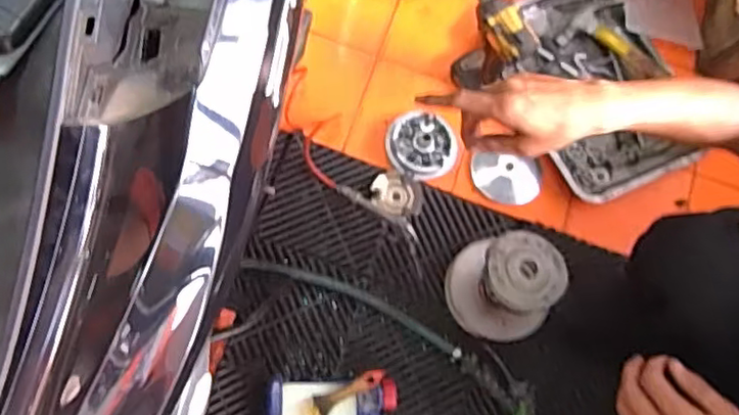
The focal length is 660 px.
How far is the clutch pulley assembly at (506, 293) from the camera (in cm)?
100.8
